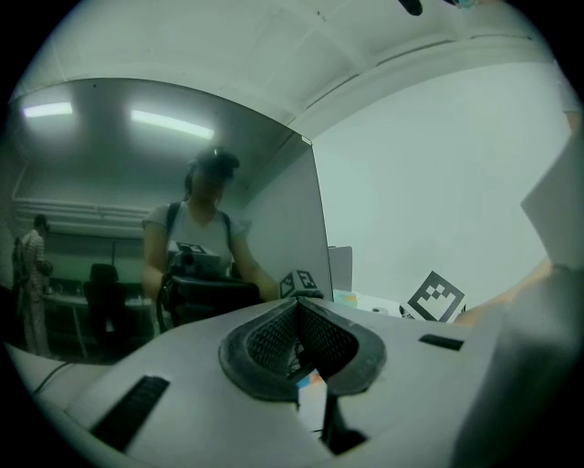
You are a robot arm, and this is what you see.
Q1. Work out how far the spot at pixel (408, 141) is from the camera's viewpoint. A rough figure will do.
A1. Around 36 inches.

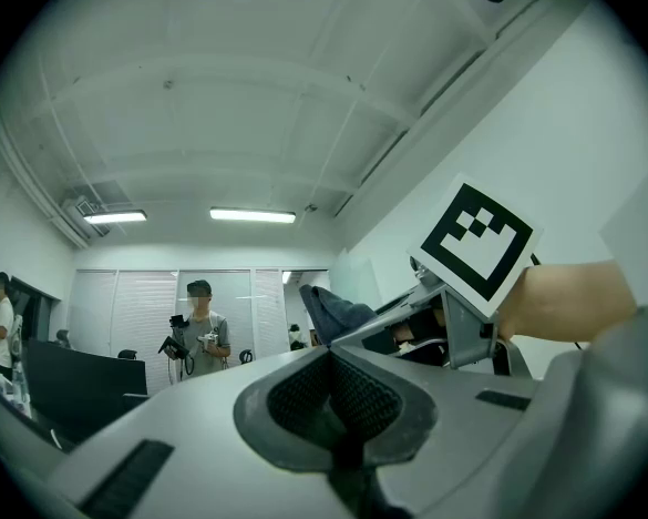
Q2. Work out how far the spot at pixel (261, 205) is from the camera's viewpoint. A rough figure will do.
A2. Around 124 inches.

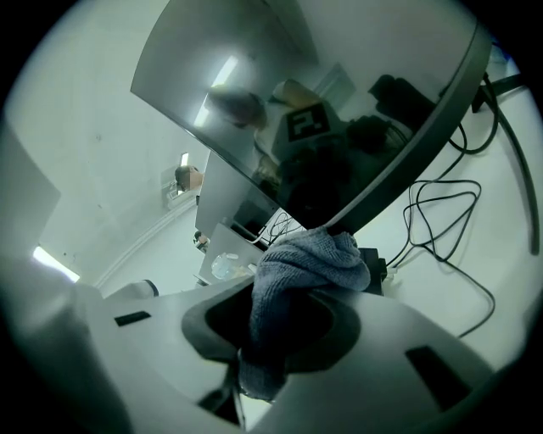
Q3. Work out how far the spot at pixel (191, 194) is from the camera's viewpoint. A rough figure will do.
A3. Around 152 inches.

